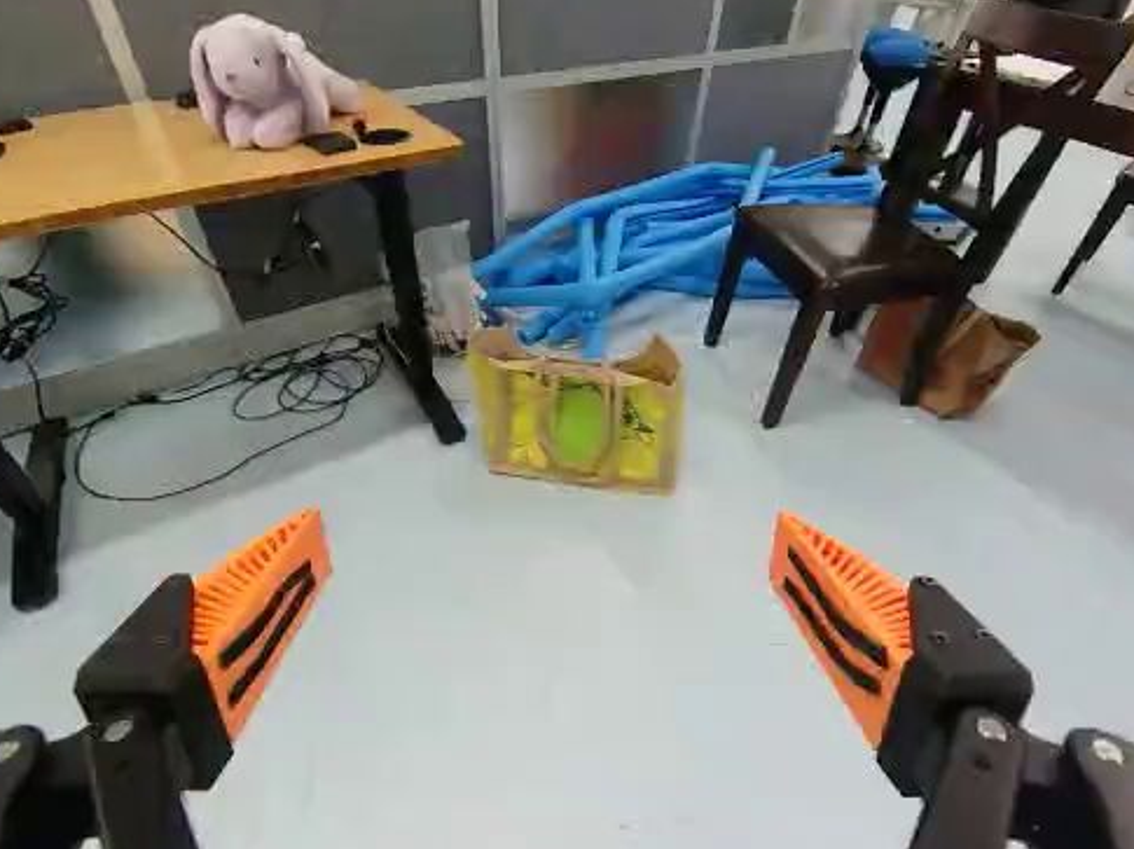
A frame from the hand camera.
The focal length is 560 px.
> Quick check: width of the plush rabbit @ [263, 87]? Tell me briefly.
Just about 8.1 inches.
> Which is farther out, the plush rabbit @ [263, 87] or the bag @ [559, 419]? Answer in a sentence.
The bag is more distant.
